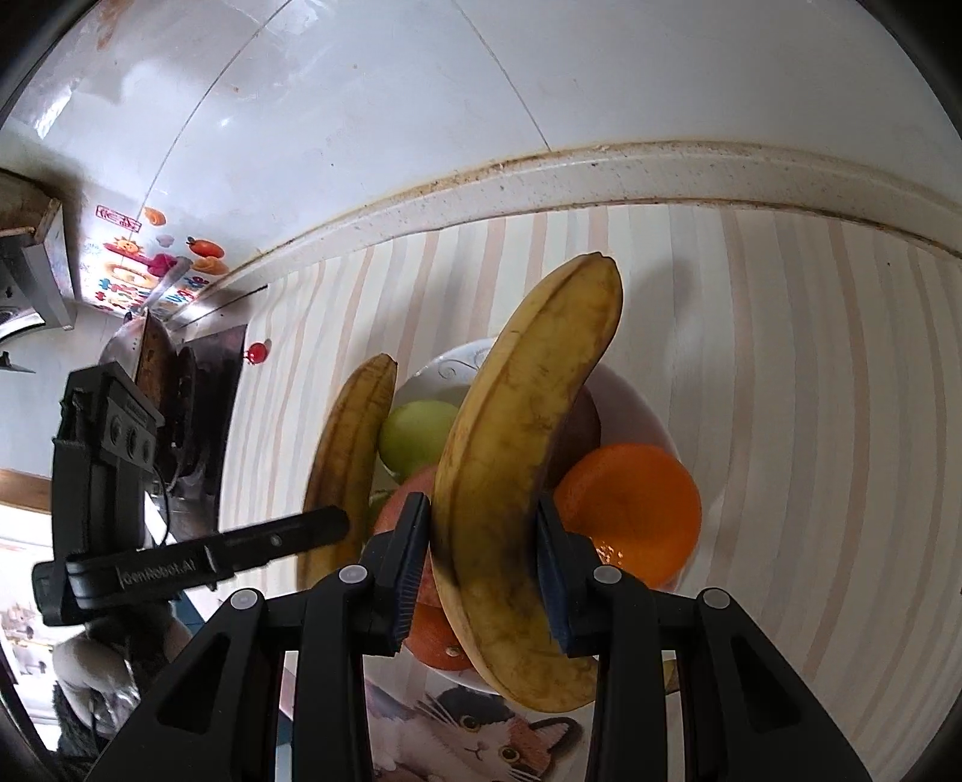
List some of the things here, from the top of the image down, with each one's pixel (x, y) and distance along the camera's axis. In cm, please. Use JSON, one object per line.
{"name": "white bowl", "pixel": [624, 415], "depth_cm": 17.4}
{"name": "green fruit", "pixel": [412, 437], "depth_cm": 19.3}
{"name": "orange fruit", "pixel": [640, 507], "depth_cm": 11.8}
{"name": "orange fruit", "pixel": [431, 640], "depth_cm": 16.0}

